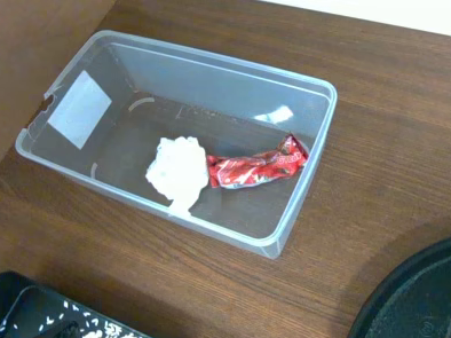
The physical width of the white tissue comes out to 8 cm.
